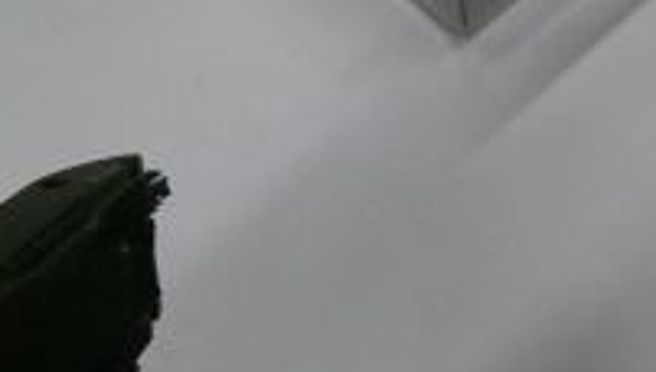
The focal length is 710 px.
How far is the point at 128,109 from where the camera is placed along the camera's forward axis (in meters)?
0.222

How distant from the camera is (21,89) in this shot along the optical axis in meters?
0.236

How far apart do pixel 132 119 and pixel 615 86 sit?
13.9 cm

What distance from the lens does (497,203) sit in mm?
180

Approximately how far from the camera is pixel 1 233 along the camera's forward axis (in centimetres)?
7.6

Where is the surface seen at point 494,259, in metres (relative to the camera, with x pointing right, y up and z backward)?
(0.042, -0.019, -0.175)

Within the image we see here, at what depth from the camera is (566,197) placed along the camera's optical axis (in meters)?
0.175

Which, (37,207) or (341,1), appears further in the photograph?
(341,1)

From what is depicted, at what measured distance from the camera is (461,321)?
6.78 inches

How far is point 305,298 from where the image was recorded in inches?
7.31

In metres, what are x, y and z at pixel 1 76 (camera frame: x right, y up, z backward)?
(-0.100, 0.034, -0.240)

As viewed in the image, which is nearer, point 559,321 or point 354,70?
point 559,321

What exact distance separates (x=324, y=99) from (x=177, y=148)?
0.146ft

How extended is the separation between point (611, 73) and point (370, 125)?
68mm

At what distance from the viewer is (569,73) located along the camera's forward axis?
18.7 cm

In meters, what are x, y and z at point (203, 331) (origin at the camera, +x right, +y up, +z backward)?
(-0.031, -0.037, -0.190)

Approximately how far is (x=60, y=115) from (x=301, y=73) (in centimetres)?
7.5

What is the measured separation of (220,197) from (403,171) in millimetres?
51

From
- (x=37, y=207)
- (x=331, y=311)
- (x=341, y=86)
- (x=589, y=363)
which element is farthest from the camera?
(x=341, y=86)

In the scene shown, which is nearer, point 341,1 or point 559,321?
point 559,321

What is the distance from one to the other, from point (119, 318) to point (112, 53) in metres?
0.162

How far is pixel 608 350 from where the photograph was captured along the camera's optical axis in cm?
16.0

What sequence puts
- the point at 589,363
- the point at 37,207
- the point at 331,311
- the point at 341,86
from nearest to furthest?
the point at 37,207 < the point at 589,363 < the point at 331,311 < the point at 341,86
